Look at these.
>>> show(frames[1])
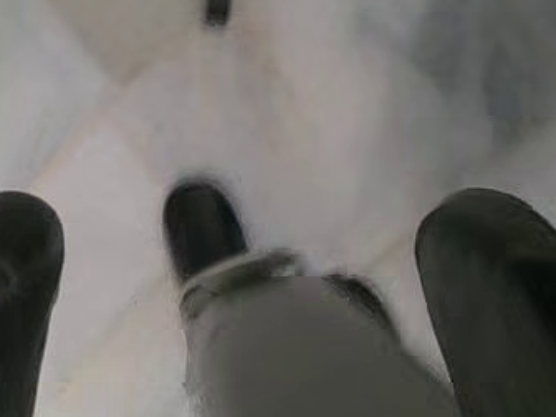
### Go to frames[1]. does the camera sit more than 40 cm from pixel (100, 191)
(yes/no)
yes

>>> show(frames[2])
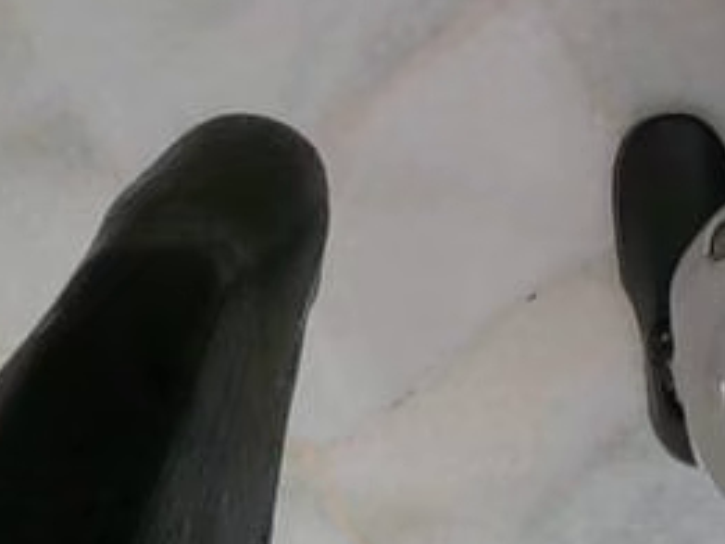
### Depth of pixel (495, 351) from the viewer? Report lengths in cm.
I'd say 62.8 cm.

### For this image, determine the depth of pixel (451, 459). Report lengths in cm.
64.3 cm from the camera.

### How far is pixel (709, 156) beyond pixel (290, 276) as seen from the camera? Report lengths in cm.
Pixel (709, 156) is 47.7 cm farther back.

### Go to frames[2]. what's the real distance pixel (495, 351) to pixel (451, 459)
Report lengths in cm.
Roughly 6.6 cm.

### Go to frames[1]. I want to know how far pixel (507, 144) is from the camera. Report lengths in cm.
Roughly 66.0 cm.

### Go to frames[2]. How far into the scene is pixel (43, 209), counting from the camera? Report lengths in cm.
66.1 cm or so.

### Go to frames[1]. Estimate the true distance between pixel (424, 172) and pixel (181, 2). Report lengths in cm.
About 27.5 cm apart.

